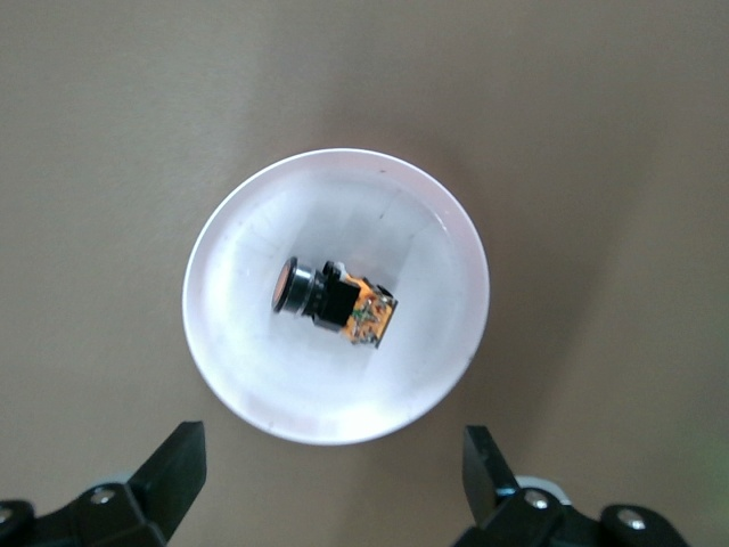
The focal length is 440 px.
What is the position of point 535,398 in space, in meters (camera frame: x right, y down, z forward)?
(0.128, 0.093, 0.333)

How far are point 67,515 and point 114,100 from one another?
8.42 inches

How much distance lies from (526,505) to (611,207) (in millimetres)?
265

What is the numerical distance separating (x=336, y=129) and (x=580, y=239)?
0.607ft

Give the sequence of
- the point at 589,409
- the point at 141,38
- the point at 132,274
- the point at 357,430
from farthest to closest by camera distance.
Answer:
the point at 589,409
the point at 357,430
the point at 132,274
the point at 141,38

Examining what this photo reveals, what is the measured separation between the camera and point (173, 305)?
26.8 cm

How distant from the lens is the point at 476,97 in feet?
0.896

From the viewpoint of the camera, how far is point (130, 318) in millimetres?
265

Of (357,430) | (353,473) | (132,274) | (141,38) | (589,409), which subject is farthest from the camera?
(589,409)

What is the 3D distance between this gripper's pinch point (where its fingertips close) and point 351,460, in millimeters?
169

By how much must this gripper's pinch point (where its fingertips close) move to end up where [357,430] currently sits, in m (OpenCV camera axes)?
(0.004, 0.043, 0.128)

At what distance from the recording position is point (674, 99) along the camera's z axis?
11.73 inches

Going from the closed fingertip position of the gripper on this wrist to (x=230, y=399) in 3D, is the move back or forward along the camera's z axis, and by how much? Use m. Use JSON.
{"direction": "forward", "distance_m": 0.105}

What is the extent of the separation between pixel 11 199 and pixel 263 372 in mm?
170

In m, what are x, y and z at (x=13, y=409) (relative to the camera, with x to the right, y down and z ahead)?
(-0.214, 0.081, 0.264)

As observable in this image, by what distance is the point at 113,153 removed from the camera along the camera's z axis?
243 millimetres

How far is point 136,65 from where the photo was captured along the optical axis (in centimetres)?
23.6

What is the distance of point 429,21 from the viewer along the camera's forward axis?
0.258 m

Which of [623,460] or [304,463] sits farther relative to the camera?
[623,460]

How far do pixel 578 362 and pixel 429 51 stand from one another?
0.245 meters

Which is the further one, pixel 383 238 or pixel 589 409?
pixel 589 409

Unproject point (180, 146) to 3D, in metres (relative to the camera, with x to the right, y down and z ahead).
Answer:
(-0.106, -0.073, 0.248)

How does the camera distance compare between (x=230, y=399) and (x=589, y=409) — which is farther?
(x=589, y=409)

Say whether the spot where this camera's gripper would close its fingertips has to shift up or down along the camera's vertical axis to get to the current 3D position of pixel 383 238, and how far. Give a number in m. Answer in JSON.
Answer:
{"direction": "up", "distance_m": 0.083}

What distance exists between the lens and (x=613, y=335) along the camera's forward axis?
333 millimetres

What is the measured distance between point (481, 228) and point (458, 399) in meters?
0.125

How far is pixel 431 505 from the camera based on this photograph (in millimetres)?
338
